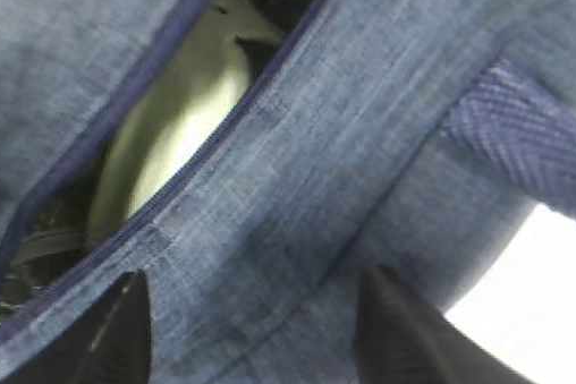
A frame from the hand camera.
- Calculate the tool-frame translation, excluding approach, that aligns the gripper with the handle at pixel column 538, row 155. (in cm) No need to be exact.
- right by 6 cm, up by 3 cm
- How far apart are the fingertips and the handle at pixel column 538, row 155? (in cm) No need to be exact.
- 7 cm
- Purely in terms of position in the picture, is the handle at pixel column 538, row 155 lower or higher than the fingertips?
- higher
